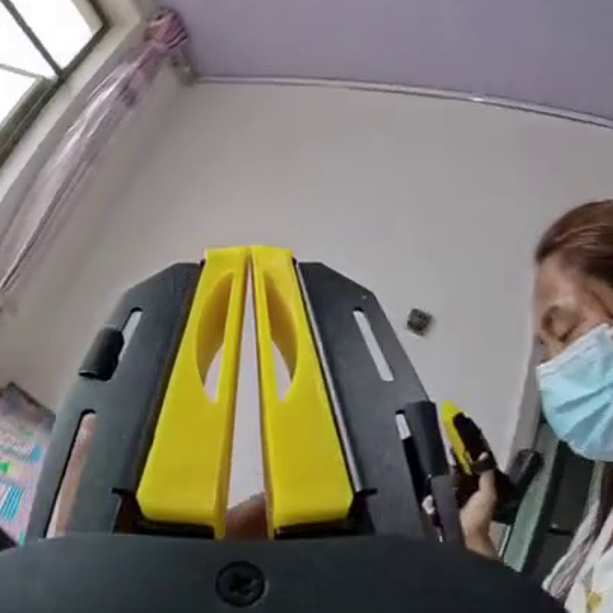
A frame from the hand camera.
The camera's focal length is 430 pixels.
Roughly how far is the surface at x=220, y=551 from the surface at x=339, y=571 in the actual scene in centimetres?
1.6
Report the point-to-point distance between the surface at x=40, y=566 and the surface at x=109, y=560. In centimetres, please.
1.0
Find the distance between the surface at x=109, y=560 and the camera. In centimetres, please.
4.9
What's the depth to the surface at x=220, y=551 in centimetres?
5.3
Work out how far the surface at x=268, y=588 is from the camera's viewpoint. In centimetres, please.
5.0
